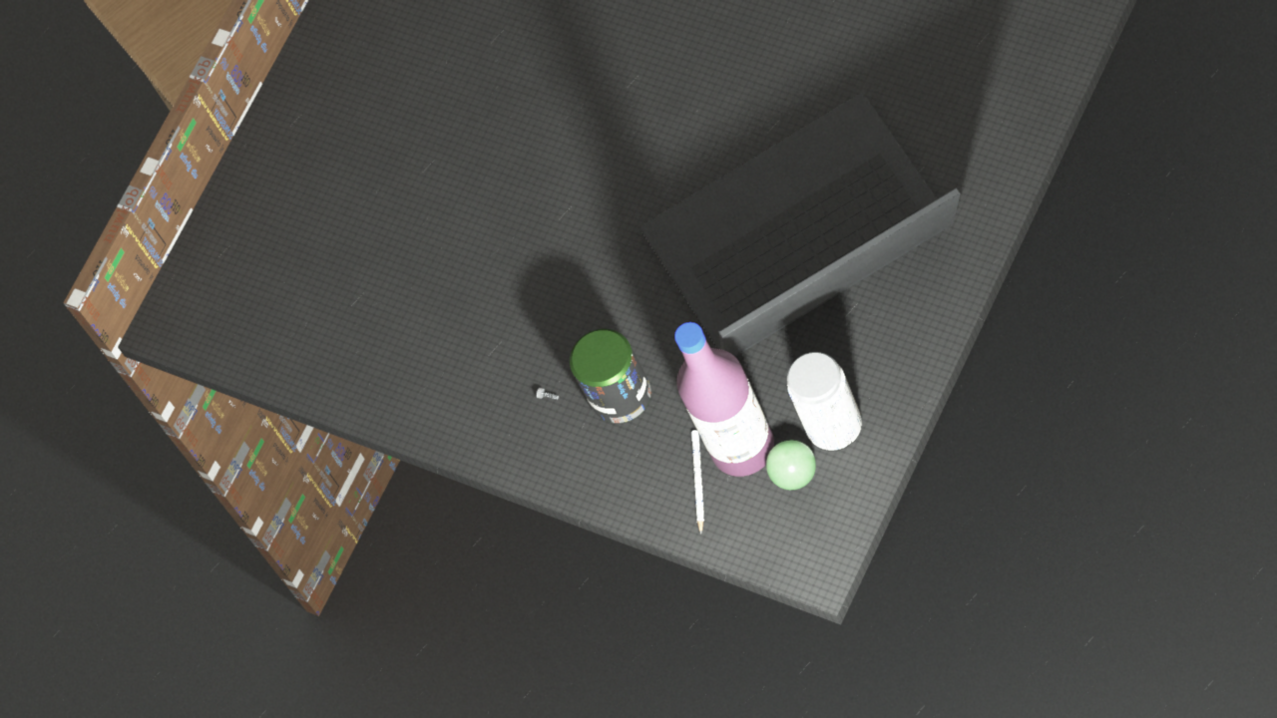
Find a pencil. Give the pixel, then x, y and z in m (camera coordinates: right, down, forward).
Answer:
(697, 479), at (0.069, 0.139, 4.619)

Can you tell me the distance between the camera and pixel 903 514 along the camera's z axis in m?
5.51

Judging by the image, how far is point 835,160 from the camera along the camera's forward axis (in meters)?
4.75

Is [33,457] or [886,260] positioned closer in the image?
[886,260]

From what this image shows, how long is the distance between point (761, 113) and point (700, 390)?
0.51 metres

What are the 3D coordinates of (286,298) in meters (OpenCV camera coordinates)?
(-0.427, -0.073, 4.852)

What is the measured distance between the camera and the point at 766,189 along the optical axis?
4757 millimetres

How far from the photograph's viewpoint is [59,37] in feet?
20.22

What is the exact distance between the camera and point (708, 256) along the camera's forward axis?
473.4 centimetres

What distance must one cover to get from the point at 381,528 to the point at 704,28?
1.11 meters

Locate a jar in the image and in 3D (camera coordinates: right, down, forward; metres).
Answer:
[823,401], at (0.208, 0.048, 4.491)

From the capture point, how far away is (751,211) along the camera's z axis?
474.9 centimetres

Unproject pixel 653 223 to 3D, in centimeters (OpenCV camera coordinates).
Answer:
(1.8, -16.2, 477.1)

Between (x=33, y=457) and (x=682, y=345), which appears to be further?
(x=33, y=457)

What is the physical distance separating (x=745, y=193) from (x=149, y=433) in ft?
4.57

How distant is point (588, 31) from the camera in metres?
4.92

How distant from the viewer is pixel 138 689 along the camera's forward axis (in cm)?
565.4

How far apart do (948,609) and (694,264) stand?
0.91 meters

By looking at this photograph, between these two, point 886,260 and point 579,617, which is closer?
point 886,260
